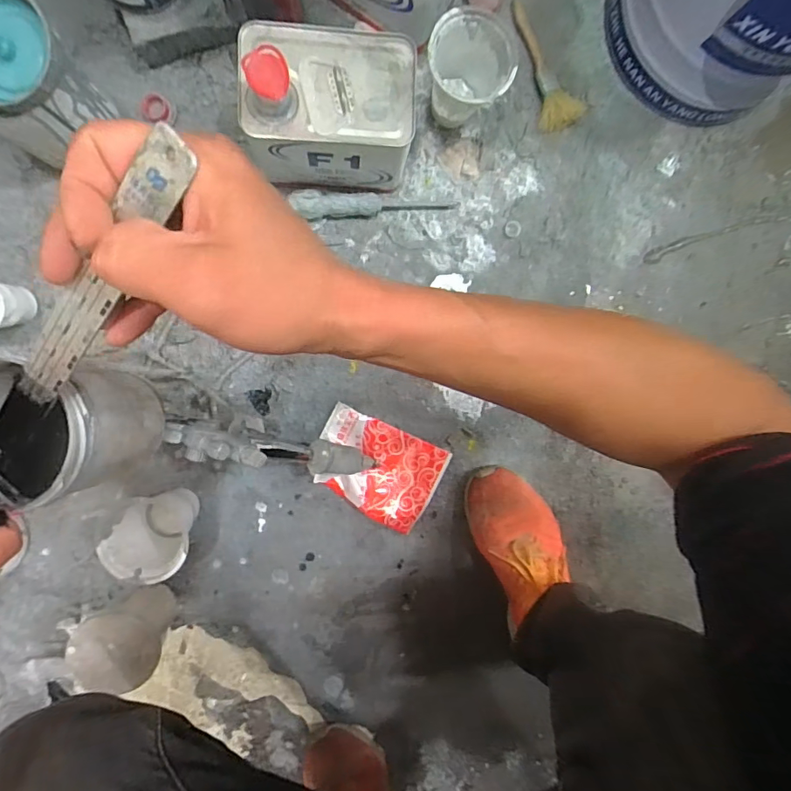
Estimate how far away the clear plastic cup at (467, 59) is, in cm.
54.5
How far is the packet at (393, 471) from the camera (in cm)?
62.4
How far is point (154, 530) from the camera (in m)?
0.524
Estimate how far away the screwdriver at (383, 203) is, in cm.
58.4
